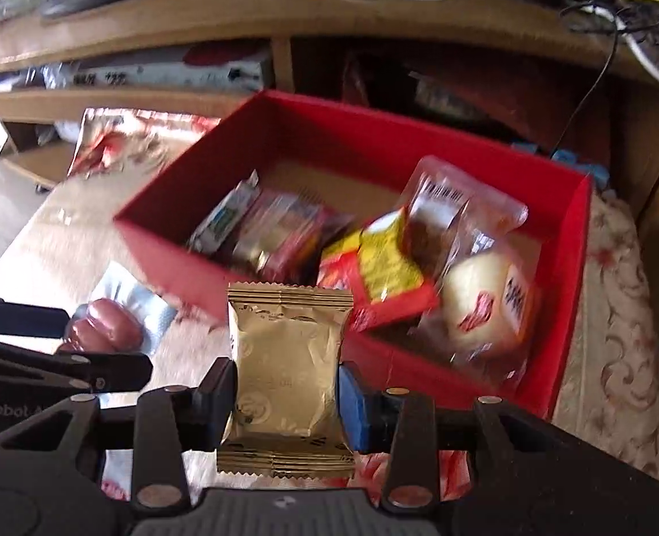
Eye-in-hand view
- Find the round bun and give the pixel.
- (489, 306)
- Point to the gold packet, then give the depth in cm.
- (286, 377), 14 centimeters
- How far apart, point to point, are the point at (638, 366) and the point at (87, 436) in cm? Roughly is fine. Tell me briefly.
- Best guess: 32 centimeters.
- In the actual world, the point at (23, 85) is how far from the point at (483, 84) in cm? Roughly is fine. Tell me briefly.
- Best guess: 70 centimeters.
